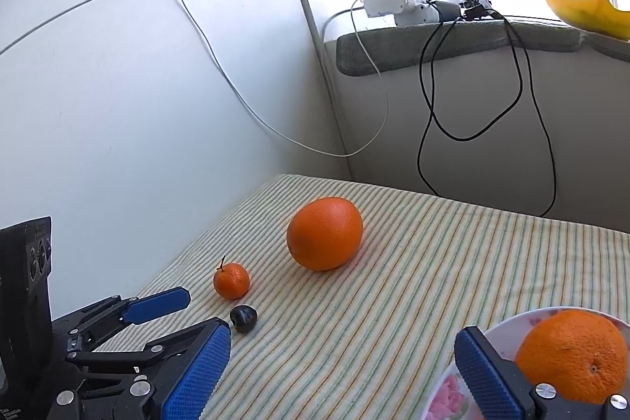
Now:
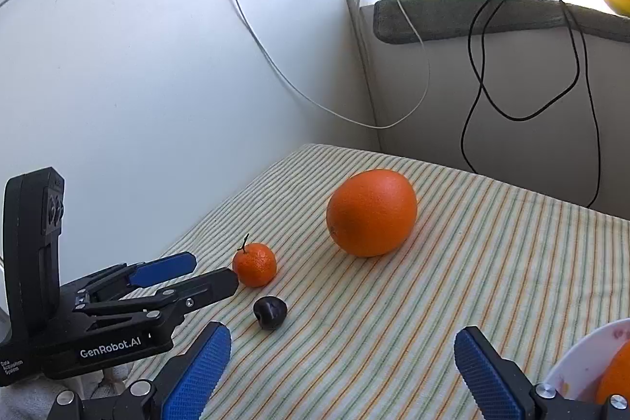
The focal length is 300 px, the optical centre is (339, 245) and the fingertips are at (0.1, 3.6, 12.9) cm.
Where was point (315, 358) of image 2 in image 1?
[278, 352]
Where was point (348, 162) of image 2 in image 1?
[313, 190]
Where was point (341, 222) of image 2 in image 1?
[297, 243]
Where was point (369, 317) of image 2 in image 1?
[321, 318]
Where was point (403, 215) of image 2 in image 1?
[348, 234]
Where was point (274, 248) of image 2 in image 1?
[248, 268]
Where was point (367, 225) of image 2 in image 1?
[318, 244]
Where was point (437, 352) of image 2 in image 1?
[375, 343]
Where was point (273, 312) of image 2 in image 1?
[245, 318]
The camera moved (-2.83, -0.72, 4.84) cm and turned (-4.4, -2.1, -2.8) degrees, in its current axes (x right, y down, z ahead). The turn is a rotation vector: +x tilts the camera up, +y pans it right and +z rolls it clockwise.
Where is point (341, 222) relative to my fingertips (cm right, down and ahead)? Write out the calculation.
In image 1: (297, 243)
Lens distortion: small
With the camera's turn undone = (297, 243) rotated by (4.4, 2.1, 2.8) degrees = (309, 218)
Disparity in x = 309 − 341 = -32 px
Pixels from centre = 309 − 339 = -30 px
Depth = (focal length × move right − pixels from centre × move ahead) ÷ disparity = (300 × (-2.83) − (-30) × 4.84) ÷ (-32) = (-849 − (-145.2)) ÷ (-32) = -703.8 ÷ (-32) = 22.0 cm
Right of the camera = (x − centre x) × depth ÷ focal length = (341 − 339) × 22.0 ÷ 300 = 0.1 cm
Down from the camera = (y − centre y) × depth ÷ focal length = (222 − 245) × 22.0 ÷ 300 = -1.7 cm
Offset = (right, down, depth) − fingertips = (0.1, -1.7, 22.0) − (0.1, 3.6, 12.9) = (0.0, -5.3, 9.1) cm
If I closed now, would that point be between the fingertips? no
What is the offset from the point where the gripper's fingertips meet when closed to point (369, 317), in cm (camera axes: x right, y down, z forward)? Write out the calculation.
In image 1: (321, 318)
Lens distortion: small
With the camera's turn undone = (321, 318) rotated by (4.4, 2.1, 2.8) degrees = (329, 293)
Disparity in x = 329 − 369 = -40 px
Pixels from centre = 329 − 339 = -10 px
Depth = (focal length × move right − pixels from centre × move ahead) ÷ disparity = (300 × (-2.83) − (-10) × 4.84) ÷ (-40) = (-849 − (-48.4)) ÷ (-40) = -800.6 ÷ (-40) = 20.0 cm
Right of the camera = (x − centre x) × depth ÷ focal length = (369 − 339) × 20.0 ÷ 300 = 2.0 cm
Down from the camera = (y − centre y) × depth ÷ focal length = (317 − 245) × 20.0 ÷ 300 = 4.8 cm
Offset = (right, down, depth) − fingertips = (2.0, 4.8, 20.0) − (0.1, 3.6, 12.9) = (1.9, 1.2, 7.1) cm
If I closed now, would that point be between the fingertips? no
